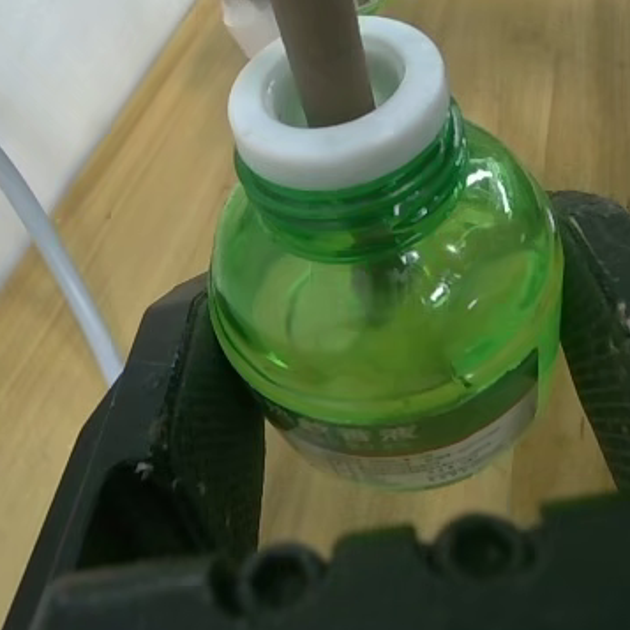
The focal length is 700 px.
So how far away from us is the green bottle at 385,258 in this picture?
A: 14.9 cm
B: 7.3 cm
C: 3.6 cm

B

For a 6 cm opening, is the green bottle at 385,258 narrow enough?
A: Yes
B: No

A

